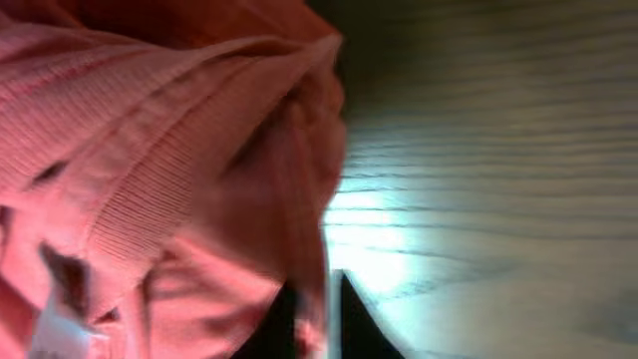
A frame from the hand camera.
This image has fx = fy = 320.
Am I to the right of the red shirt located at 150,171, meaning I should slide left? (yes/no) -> yes
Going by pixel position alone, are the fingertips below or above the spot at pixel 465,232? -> below
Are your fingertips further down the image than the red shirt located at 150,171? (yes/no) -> yes
